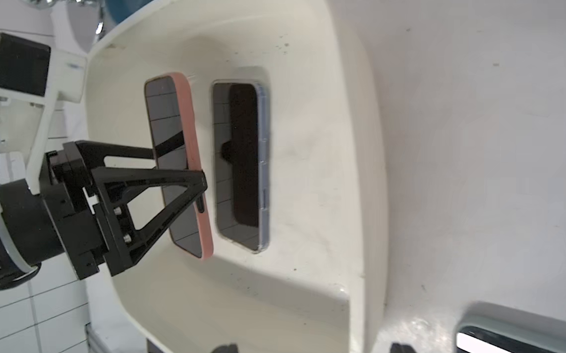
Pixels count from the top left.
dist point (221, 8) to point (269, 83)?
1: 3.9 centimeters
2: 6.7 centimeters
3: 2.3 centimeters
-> 2
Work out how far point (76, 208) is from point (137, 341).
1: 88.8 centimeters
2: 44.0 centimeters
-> 2
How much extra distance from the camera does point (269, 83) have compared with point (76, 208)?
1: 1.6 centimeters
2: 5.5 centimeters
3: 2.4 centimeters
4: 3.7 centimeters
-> 2
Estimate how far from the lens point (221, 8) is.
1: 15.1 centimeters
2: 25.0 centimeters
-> 2
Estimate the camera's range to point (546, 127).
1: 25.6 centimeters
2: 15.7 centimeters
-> 2
